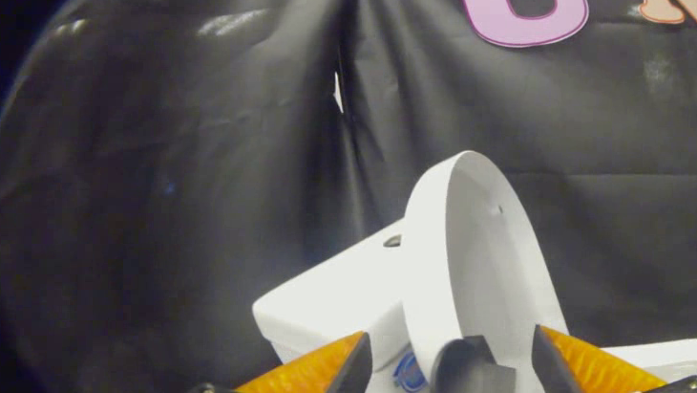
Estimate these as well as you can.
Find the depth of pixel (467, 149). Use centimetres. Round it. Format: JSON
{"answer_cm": 66}

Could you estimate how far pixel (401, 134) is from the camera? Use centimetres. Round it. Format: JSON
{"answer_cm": 71}

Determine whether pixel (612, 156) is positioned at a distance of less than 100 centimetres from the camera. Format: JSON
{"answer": true}

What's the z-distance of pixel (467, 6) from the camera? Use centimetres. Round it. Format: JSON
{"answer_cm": 57}

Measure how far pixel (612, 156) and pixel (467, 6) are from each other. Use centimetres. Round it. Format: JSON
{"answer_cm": 52}

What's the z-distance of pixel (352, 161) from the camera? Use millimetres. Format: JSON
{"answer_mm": 781}

